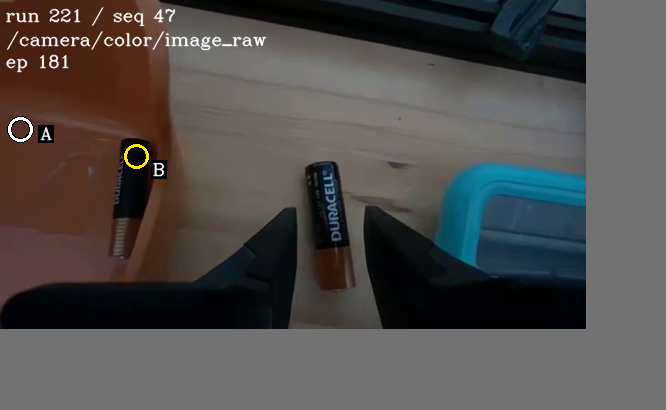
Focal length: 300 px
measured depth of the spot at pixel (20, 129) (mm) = 116
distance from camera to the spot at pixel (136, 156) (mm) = 112
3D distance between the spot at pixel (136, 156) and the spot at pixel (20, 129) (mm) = 49
